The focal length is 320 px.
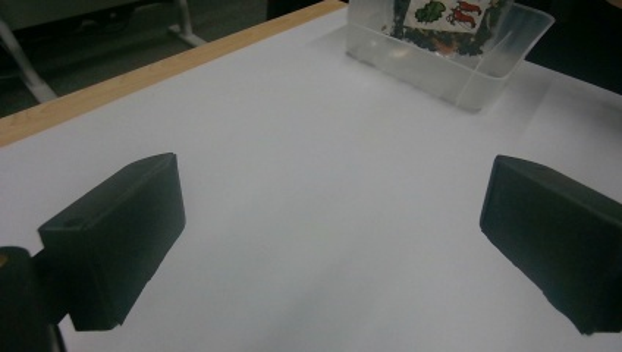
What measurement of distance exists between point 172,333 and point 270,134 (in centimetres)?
20.5

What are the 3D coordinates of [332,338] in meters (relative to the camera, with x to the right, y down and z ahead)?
(0.014, 0.107, 0.210)

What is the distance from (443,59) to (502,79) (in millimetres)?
71

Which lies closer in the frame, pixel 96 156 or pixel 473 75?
pixel 96 156

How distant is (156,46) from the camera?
5.655 feet

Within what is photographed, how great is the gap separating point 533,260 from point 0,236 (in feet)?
1.069

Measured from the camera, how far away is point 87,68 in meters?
1.519

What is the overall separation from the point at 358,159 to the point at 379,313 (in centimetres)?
15.4

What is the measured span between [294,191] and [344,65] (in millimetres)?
248

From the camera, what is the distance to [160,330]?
203 millimetres

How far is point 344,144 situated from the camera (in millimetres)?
340

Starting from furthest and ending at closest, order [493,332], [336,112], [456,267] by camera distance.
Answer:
1. [336,112]
2. [456,267]
3. [493,332]

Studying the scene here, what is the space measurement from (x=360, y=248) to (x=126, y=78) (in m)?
0.360

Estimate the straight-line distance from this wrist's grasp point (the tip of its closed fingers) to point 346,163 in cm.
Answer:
21.2

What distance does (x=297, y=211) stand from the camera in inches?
10.85

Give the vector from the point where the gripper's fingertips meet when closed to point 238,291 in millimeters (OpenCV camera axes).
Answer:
(-61, 79, 113)

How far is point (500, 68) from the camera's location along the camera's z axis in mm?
449

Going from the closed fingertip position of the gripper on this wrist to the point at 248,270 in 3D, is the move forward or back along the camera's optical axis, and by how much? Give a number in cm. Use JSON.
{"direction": "forward", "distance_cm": 12.4}

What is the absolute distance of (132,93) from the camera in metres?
0.379

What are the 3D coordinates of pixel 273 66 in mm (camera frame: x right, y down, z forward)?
(-51, -150, 434)

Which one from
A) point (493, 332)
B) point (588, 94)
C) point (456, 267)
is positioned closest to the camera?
point (493, 332)

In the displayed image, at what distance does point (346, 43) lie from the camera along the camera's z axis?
1.510 ft

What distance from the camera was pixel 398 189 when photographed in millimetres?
304

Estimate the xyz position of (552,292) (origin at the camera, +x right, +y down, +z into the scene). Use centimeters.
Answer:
(5.3, 2.6, 7.0)

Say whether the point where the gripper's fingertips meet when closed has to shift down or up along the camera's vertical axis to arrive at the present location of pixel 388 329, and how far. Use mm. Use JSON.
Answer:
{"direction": "down", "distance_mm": 103}

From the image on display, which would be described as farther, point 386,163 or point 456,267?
point 386,163

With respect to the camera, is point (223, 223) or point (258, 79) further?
point (258, 79)
